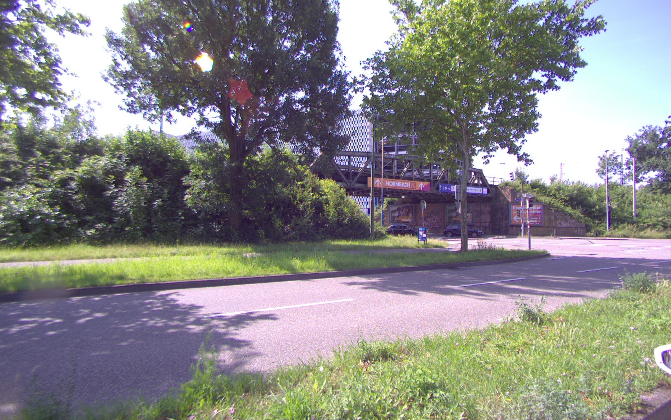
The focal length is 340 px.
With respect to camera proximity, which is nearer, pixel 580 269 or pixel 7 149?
pixel 580 269

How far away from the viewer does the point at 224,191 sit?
68.3ft

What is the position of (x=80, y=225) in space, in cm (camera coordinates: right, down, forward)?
(-1355, 64, 1807)

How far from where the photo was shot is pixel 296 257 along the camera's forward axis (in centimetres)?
1147

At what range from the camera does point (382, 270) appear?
11077 mm

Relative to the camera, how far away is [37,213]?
15.8m

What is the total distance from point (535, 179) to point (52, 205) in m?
52.7

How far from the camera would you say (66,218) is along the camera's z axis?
1757cm

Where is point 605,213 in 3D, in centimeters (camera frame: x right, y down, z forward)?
(3438, 14, 4428)

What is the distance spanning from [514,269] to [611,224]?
138ft

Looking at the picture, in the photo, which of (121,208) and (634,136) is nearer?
(121,208)

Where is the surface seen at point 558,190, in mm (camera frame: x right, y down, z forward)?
(29545, -2853, 46117)

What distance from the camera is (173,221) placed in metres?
19.4

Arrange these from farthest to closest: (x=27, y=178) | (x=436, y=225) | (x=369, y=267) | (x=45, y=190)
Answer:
(x=436, y=225) → (x=27, y=178) → (x=45, y=190) → (x=369, y=267)

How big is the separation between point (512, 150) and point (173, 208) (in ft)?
64.6

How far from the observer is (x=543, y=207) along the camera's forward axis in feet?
146

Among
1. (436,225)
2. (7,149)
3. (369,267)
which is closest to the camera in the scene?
(369,267)

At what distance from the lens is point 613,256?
1620cm

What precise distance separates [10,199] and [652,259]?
28585 millimetres

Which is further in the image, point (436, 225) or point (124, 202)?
point (436, 225)

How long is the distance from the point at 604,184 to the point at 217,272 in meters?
61.6

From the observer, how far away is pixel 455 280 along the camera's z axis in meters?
9.19

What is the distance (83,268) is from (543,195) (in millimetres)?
49550
